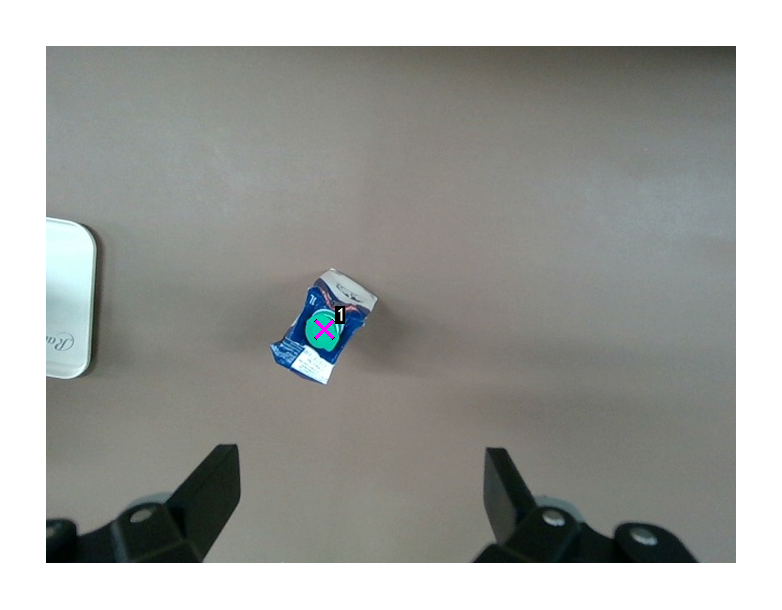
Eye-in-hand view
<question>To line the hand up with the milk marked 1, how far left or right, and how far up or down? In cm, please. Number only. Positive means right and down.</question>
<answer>(-4.8, -1.5)</answer>
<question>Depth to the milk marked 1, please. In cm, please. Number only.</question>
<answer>37.0</answer>
